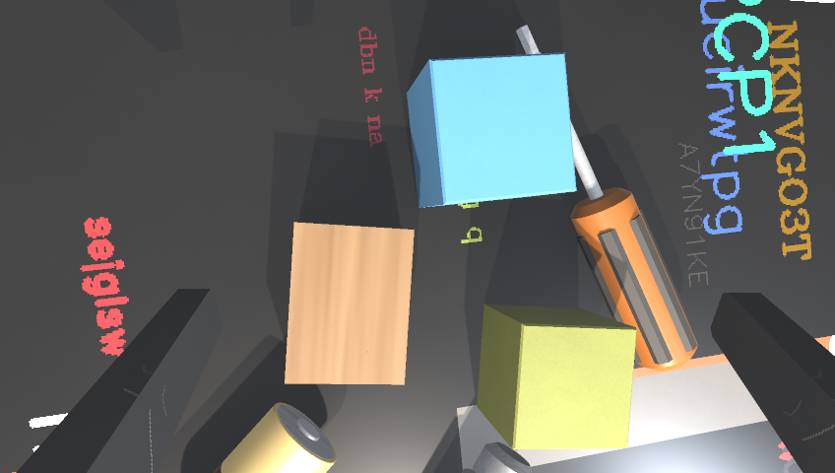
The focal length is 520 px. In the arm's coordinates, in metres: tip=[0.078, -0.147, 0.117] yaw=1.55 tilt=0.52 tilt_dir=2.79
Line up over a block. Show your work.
Block: at (349, 304)
Spot straight below the gripper: (407, 272)
Offset right in the image ~ -0.022 m
Offset up in the image ~ -0.007 m
Image right, in the arm's axes = (cos(yaw), sin(yaw)) = (cos(1.55), sin(1.55)) = (0.021, 1.000)
Image up, in the arm's axes = (-sin(yaw), cos(yaw)) = (-1.000, 0.021)
Move = offset right * image right + offset up * image up = -0.022 * (0.021, 1.000) + (-0.007) * (-1.000, 0.021) = (0.007, -0.022) m
Goal = tip + move = (0.078, -0.147) + (0.007, -0.022) = (0.085, -0.169) m
Distance to move = sqrt(0.007**2 + (-0.022)**2) = 0.023 m
Lined up already (within 0.02 m)? 0.023 >= 0.02, so no
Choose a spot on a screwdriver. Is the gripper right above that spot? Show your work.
Screwdriver: at (628, 264)
Spot straight below the gripper: (407, 272)
Offset right in the image ~ 0.070 m
Offset up in the image ~ 0.003 m
Image right, in the arm's axes = (cos(yaw), sin(yaw)) = (cos(1.55), sin(1.55)) = (0.021, 1.000)
Image up, in the arm's axes = (-sin(yaw), cos(yaw)) = (-1.000, 0.021)
Move = offset right * image right + offset up * image up = 0.070 * (0.021, 1.000) + 0.003 * (-1.000, 0.021) = (-0.002, 0.070) m
Goal = tip + move = (0.078, -0.147) + (-0.002, 0.070) = (0.076, -0.077) m
Distance to move = sqrt((-0.002)**2 + 0.070**2) = 0.070 m
Lined up (within 0.02 m)? 0.070 >= 0.02, so no
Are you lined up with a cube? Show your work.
Cube: at (491, 129)
Spot straight below the gripper: (407, 272)
Offset right in the image ~ 0.016 m
Offset up in the image ~ 0.043 m
Image right, in the arm's axes = (cos(yaw), sin(yaw)) = (cos(1.55), sin(1.55)) = (0.021, 1.000)
Image up, in the arm's axes = (-sin(yaw), cos(yaw)) = (-1.000, 0.021)
Move = offset right * image right + offset up * image up = 0.016 * (0.021, 1.000) + 0.043 * (-1.000, 0.021) = (-0.043, 0.017) m
Goal = tip + move = (0.078, -0.147) + (-0.043, 0.017) = (0.035, -0.130) m
Distance to move = sqrt((-0.043)**2 + 0.017**2) = 0.046 m
Lined up (within 0.02 m)? 0.046 >= 0.02, so no
